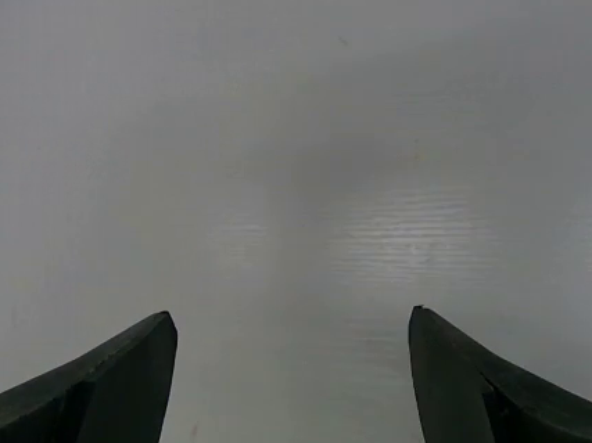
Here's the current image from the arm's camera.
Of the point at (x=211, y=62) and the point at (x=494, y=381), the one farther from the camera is the point at (x=211, y=62).
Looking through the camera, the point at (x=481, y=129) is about 25.2 centimetres away.
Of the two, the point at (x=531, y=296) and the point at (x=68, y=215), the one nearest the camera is the point at (x=531, y=296).
